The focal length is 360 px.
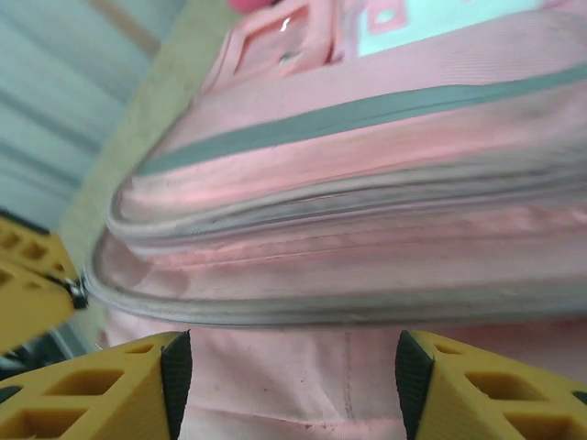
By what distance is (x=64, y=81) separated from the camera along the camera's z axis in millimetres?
610

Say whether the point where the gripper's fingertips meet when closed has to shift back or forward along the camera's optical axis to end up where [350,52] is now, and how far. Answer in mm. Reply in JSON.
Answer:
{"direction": "forward", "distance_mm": 143}

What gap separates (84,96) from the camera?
0.638 meters

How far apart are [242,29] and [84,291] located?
301mm

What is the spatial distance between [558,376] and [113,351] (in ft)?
0.296

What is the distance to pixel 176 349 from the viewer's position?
8.5 cm

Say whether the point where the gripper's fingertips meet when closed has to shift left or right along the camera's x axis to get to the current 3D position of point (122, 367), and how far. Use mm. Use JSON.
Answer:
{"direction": "left", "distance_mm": 34}

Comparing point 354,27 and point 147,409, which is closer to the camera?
point 147,409

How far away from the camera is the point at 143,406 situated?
0.068 meters

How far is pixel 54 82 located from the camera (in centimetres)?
60.1

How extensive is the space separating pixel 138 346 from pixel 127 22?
735 millimetres

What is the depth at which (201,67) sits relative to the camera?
1.781 feet

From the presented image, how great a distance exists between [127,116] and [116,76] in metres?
0.104

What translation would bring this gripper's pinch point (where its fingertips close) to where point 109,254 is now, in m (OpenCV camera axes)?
(-0.093, -0.015, 0.088)

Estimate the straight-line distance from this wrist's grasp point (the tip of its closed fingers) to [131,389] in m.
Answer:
0.042

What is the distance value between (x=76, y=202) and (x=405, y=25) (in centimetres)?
58.5

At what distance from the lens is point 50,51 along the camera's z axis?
58.5 centimetres

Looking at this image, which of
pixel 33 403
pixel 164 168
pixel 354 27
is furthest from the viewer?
pixel 354 27

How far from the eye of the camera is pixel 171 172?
190 mm

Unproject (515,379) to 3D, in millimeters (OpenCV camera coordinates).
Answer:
(43, 31, 69)

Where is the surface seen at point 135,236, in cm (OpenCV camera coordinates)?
(-7.5, 0.9, 17.4)

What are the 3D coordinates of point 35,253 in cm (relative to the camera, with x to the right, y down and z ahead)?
(-12.5, 1.7, 17.5)

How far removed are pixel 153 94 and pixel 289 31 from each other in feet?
1.188

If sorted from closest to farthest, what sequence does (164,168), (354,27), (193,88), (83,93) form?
(164,168) → (354,27) → (193,88) → (83,93)

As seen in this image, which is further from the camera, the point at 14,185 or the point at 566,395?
the point at 14,185

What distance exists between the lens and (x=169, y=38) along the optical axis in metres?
0.648

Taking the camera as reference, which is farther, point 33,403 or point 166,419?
point 166,419
